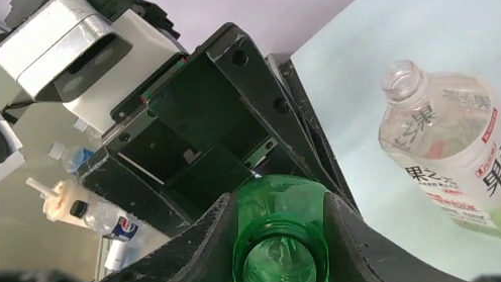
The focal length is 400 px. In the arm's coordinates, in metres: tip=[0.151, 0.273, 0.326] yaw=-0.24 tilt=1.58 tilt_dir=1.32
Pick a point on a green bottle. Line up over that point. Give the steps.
Green bottle: pixel (279, 250)
Going straight down, the gripper lands at: (289, 203)
Gap right in the picture ~ -0.001 m
Gap up in the picture ~ -0.020 m
Picture right, in the arm's axes = (cos(yaw), sin(yaw)) = (cos(-0.24), sin(-0.24)) = (0.971, -0.238)
Picture up, in the arm's axes = (-sin(yaw), cos(yaw)) = (0.238, 0.971)
Move = gap right * picture right + gap up * picture up = -0.001 * (0.971, -0.238) + (-0.020) * (0.238, 0.971) = (-0.006, -0.019) m
New position = tip + move = (0.151, 0.273) + (-0.006, -0.019) = (0.145, 0.254) m
Length of the move = sqrt((-0.006)**2 + (-0.019)**2) = 0.01992 m
Lined up before moving (within 0.02 m)? 0.01992 < 0.02, so yes
